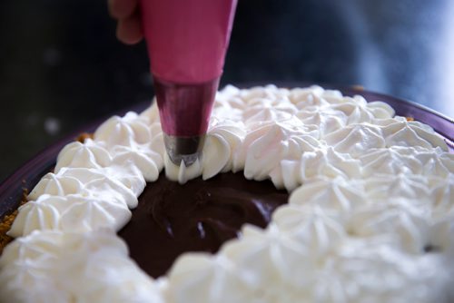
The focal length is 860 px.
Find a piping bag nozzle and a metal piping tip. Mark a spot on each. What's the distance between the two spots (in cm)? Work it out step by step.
Piping bag nozzle: at (184, 117), depth: about 53.0 cm
Metal piping tip: at (183, 149), depth: about 54.8 cm
Offset in the image plane: about 2.0 cm
Depth offset = 54.8 - 53.0 = 1.8 cm
Distance = sqrt(offset in the image plane^2 + depth offset^2) = sqrt(2.0^2 + 1.8^2) = 2.7 cm
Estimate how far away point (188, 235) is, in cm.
51.9
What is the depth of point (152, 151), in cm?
59.3
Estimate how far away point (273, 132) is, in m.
0.567
